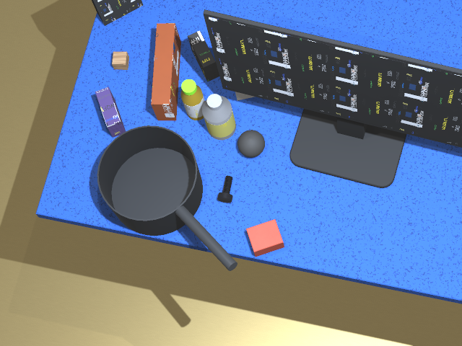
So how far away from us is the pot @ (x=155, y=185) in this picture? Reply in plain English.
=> Depth: 2.24 m.
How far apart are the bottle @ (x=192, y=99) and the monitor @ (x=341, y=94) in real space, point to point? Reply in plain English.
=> They're about 0.34 m apart.
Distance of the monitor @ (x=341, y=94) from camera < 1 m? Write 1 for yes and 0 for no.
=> 0
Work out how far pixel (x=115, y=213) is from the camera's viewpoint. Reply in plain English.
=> Pixel (x=115, y=213) sits about 2.13 m away.
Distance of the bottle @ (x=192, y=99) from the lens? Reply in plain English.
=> I'd estimate 2.19 m.
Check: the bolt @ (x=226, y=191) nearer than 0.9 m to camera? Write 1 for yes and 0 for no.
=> 0
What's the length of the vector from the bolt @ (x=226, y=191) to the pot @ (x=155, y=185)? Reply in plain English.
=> Roughly 0.15 m in a straight line.
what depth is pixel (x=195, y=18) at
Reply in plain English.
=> I'd estimate 2.37 m.
